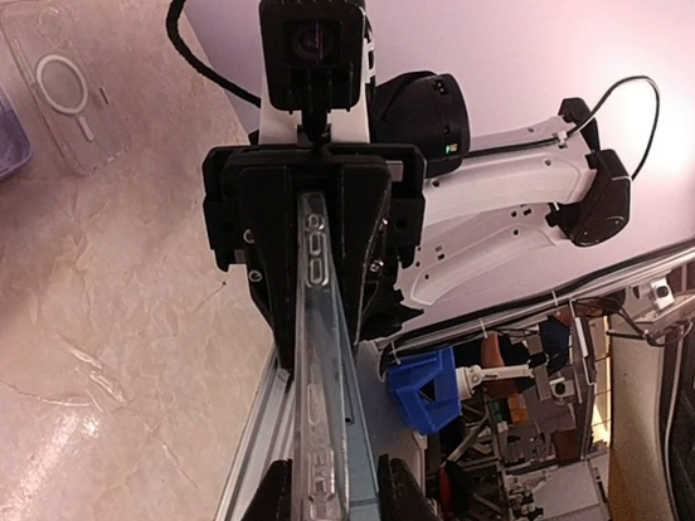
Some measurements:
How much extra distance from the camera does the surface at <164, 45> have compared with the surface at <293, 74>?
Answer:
Compared with the surface at <293, 74>, the surface at <164, 45> is farther from the lens by 0.295 m.
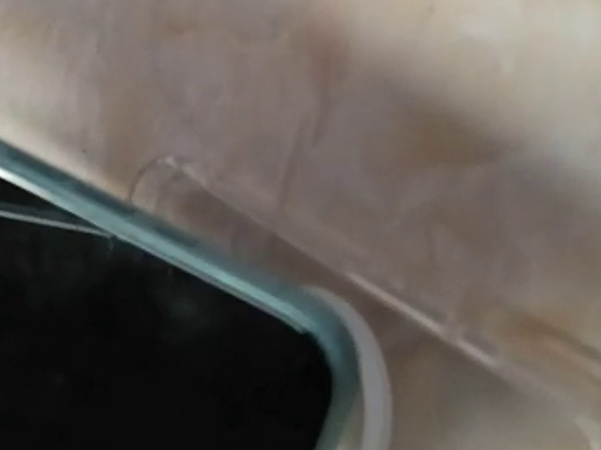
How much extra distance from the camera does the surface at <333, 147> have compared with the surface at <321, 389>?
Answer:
Compared with the surface at <321, 389>, the surface at <333, 147> is farther from the lens by 0.077 m.
